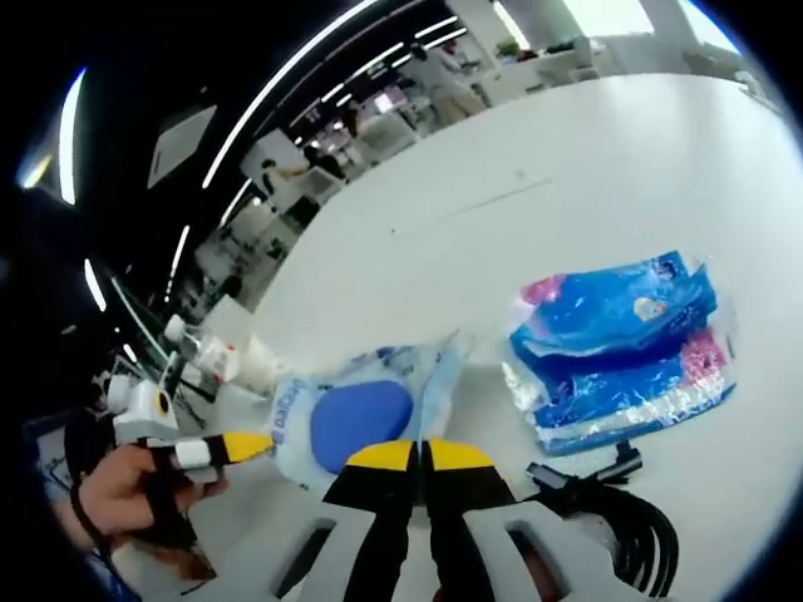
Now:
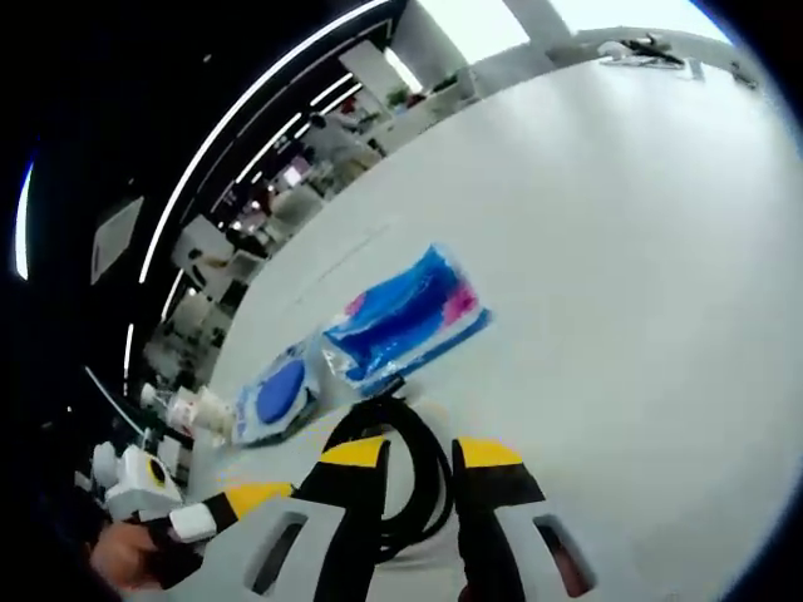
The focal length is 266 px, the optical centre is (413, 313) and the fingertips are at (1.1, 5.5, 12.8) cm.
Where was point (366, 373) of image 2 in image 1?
[562, 419]
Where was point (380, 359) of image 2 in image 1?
[587, 403]
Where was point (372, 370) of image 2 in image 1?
[571, 417]
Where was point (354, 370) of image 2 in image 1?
[545, 410]
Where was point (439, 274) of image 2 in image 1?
[702, 311]
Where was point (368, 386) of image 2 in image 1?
[564, 444]
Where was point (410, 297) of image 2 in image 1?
[660, 330]
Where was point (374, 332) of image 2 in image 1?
[590, 360]
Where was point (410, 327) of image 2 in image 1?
[633, 368]
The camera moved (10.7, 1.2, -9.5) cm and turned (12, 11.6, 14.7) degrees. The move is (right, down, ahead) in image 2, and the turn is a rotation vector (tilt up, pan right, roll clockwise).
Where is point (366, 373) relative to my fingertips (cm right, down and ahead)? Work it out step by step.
Same point in image 1: (562, 419)
Lens distortion: too large to triangulate
Depth by eye ≈ 21.2 cm
Right of the camera ≈ -3.9 cm
Down from the camera ≈ 4.9 cm
Offset = (right, down, depth) − fingertips = (-3.9, 4.9, 21.2) − (1.1, 5.5, 12.8) = (-5.0, -0.6, 8.4) cm
Would the fingertips close on that exact spot? no
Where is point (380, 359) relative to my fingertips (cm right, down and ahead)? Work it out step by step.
Same point in image 1: (587, 403)
Lens distortion: too large to triangulate
Depth by eye ≈ 21.3 cm
Right of the camera = (x − centre x) × depth / focal length = (380 − 413) × 21.3 / 266 = -2.6 cm
Down from the camera = (y − centre y) × depth / focal length = (359 − 313) × 21.3 / 266 = 3.7 cm
Offset = (right, down, depth) − fingertips = (-2.6, 3.7, 21.3) − (1.1, 5.5, 12.8) = (-3.7, -1.8, 8.5) cm
Would the fingertips close on that exact spot? no
